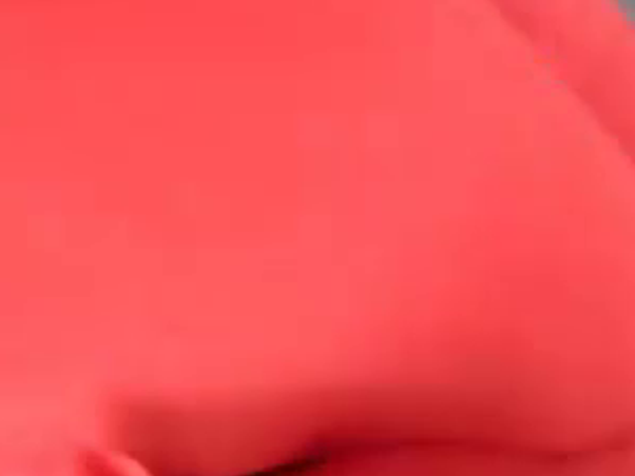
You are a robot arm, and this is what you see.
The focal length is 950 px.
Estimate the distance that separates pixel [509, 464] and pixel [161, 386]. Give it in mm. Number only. 46
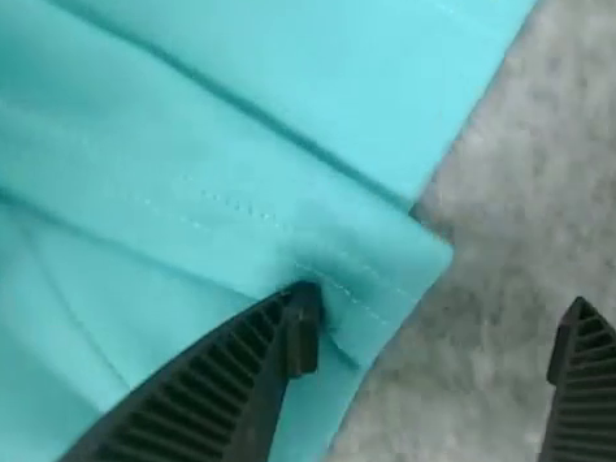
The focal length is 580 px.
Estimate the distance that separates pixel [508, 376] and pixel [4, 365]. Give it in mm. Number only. 102
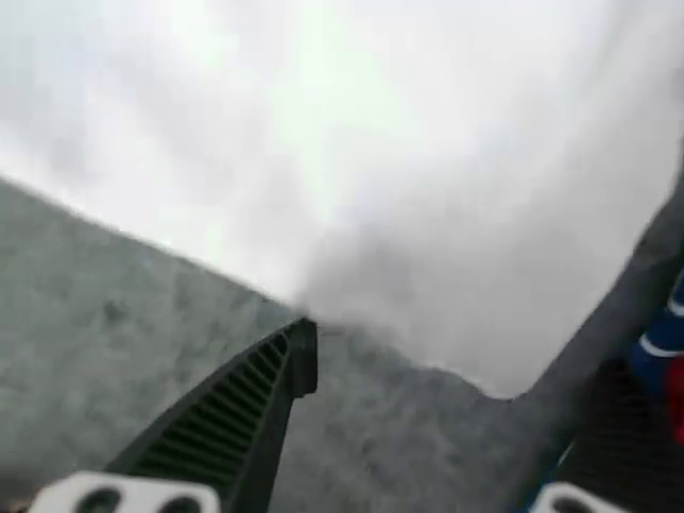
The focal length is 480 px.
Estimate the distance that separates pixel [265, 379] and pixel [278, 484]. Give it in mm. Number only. 106
